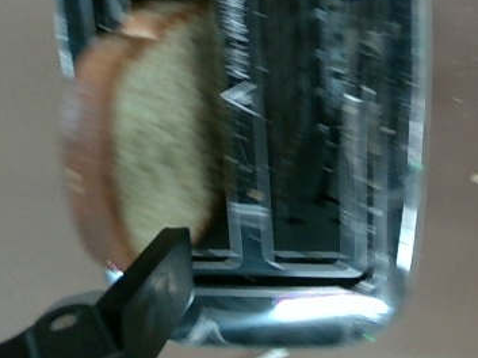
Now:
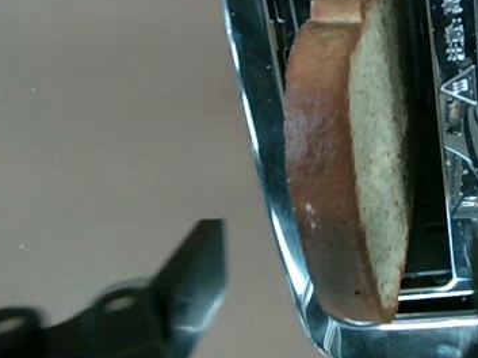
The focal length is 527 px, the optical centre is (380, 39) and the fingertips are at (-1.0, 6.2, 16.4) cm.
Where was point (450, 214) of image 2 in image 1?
[229, 203]
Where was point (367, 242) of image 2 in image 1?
[122, 207]
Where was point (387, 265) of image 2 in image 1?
[149, 230]
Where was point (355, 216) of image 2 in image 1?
[107, 184]
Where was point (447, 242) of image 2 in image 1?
[227, 226]
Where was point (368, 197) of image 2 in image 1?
[133, 173]
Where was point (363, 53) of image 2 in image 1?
[150, 62]
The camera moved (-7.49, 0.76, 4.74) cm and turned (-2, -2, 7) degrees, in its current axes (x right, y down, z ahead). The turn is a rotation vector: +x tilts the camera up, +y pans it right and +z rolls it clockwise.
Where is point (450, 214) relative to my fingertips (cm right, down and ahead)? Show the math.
Same point in image 1: (229, 203)
Lens distortion: small
With the camera's turn undone = (229, 203) rotated by (2, 2, -7) degrees = (270, 197)
Parallax in x = 270 - 450 = -180 px
Pixels from centre = 270 - 380 = -110 px
Depth = (focal length * move right - pixels from centre * move ahead) / parallax = (527 * (-7.49) - (-110) * 4.74) / (-180) = (-3947.23 - (-521.4)) / (-180) = -3425.83 / (-180) = 19.0 cm
Right of the camera = (x - centre x) * depth / focal length = (450 - 380) * 19.0 / 527 = 2.5 cm
Down from the camera = (y - centre y) * depth / focal length = (214 - 39) * 19.0 / 527 = 6.3 cm
Offset = (right, down, depth) - fingertips = (2.5, 6.3, 19.0) - (-1.0, 6.2, 16.4) = (3.5, 0.1, 2.6) cm
Would the fingertips close on that exact spot? no
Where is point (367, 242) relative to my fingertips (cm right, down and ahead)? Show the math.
Same point in image 1: (122, 207)
Lens distortion: small
With the camera's turn undone = (122, 207) rotated by (2, 2, -7) degrees = (168, 213)
Parallax in x = 168 - 367 = -199 px
Pixels from centre = 168 - 380 = -212 px
Depth = (focal length * move right - pixels from centre * move ahead) / parallax = (527 * (-7.49) - (-212) * 4.74) / (-199) = (-3947.23 - (-1004.88)) / (-199) = -2942.35 / (-199) = 14.8 cm
Right of the camera = (x - centre x) * depth / focal length = (367 - 380) * 14.8 / 527 = -0.4 cm
Down from the camera = (y - centre y) * depth / focal length = (242 - 39) * 14.8 / 527 = 5.7 cm
Offset = (right, down, depth) - fingertips = (-0.4, 5.7, 14.8) - (-1.0, 6.2, 16.4) = (0.6, -0.5, -1.6) cm
Would the fingertips close on that exact spot? yes
